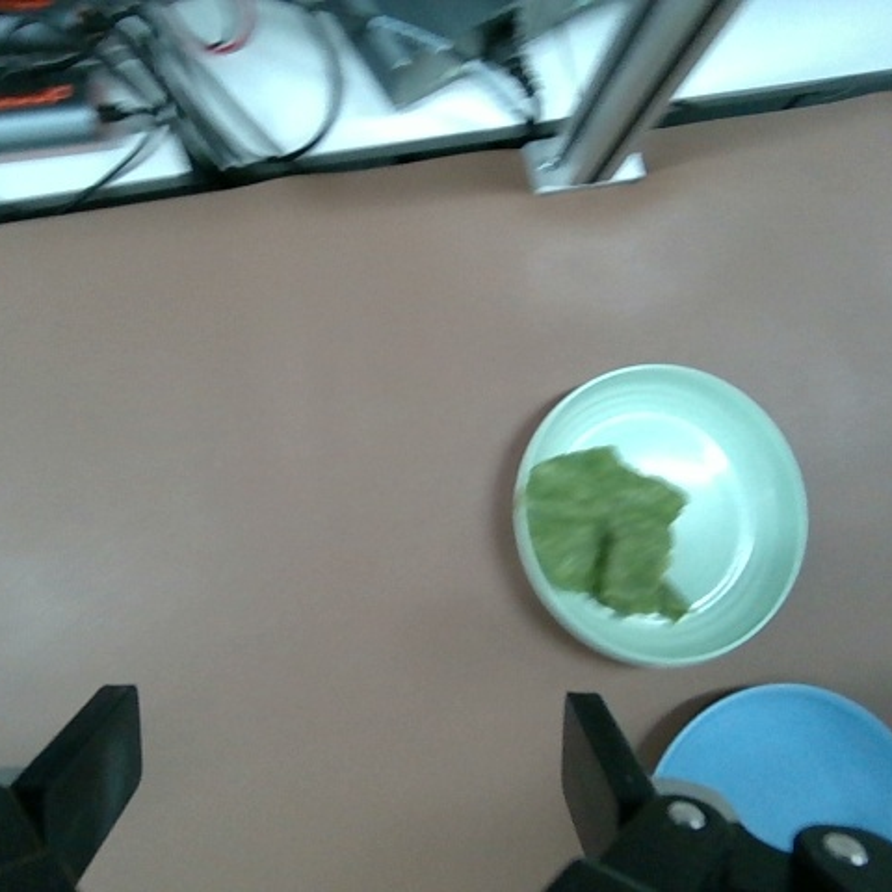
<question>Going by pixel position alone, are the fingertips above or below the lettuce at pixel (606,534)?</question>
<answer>below</answer>
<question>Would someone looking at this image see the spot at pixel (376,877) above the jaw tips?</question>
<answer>no</answer>
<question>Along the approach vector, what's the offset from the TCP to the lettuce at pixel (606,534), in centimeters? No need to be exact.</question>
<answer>about 31cm</answer>
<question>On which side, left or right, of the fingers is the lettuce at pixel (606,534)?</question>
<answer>right</answer>
